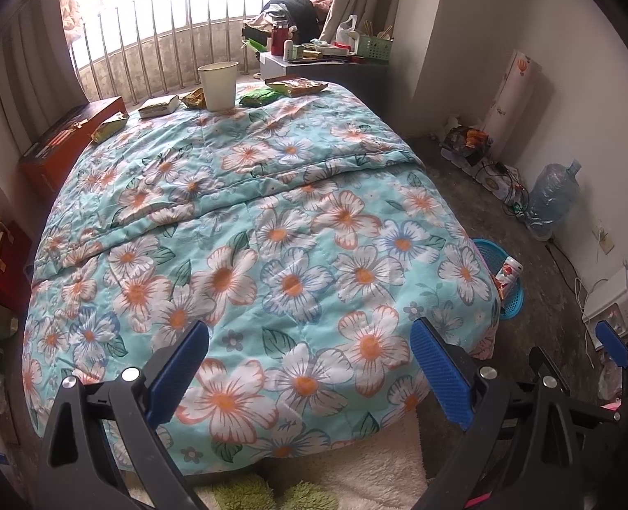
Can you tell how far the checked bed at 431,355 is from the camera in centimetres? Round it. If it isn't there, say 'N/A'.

N/A

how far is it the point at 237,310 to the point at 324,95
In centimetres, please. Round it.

43 cm

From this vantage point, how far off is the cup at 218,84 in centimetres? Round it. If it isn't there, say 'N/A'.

33 cm

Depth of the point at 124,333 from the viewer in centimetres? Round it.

18 cm

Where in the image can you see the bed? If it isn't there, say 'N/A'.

293,221

